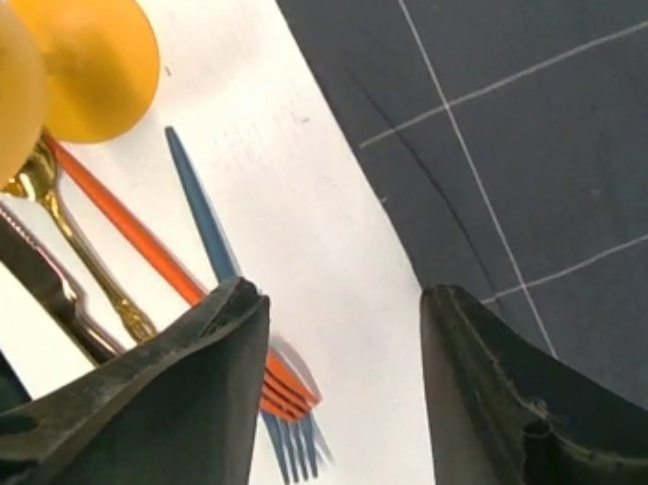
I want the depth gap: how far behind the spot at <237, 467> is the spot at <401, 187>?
0.199 meters

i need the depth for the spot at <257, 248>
0.333 meters

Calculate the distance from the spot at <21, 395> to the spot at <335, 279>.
0.172 meters

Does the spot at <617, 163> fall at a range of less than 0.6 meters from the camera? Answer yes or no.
yes

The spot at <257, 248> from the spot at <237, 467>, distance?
0.219 meters

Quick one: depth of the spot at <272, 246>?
0.332 meters

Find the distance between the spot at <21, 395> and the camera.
0.372 meters

